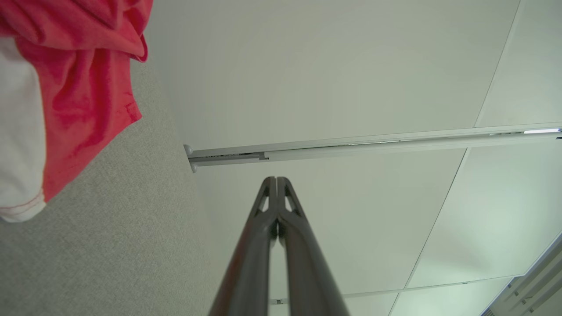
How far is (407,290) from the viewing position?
4.363ft

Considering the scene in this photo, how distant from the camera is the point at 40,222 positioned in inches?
5.05

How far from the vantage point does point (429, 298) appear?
142.2 cm

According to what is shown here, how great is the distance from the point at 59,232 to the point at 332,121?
69.1cm

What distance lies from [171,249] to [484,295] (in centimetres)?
217.4

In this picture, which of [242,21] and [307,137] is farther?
[307,137]

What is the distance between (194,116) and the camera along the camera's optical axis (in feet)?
2.21

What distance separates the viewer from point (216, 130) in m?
0.70

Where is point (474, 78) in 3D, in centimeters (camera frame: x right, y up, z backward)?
(63.6, 29.1, -67.2)

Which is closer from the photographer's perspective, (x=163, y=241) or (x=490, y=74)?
(x=163, y=241)

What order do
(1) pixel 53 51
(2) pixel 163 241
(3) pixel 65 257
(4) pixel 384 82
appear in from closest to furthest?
(1) pixel 53 51 → (3) pixel 65 257 → (2) pixel 163 241 → (4) pixel 384 82

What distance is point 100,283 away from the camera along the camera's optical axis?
167mm

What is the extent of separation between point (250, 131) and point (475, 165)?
0.93 metres

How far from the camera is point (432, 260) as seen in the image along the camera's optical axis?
1.19 m

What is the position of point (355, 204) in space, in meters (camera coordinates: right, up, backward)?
(0.325, -0.159, -0.916)

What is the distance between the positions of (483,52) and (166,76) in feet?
3.15

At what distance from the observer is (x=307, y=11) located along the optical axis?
551 millimetres

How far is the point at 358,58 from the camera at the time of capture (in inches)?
24.39

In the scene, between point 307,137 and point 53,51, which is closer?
point 53,51

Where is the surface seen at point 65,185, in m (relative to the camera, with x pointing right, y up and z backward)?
(-0.153, -0.013, -0.148)

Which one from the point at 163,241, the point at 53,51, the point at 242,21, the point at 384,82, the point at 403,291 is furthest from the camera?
the point at 403,291

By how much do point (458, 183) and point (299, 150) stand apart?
72.8 cm

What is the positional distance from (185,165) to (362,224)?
2.784 ft
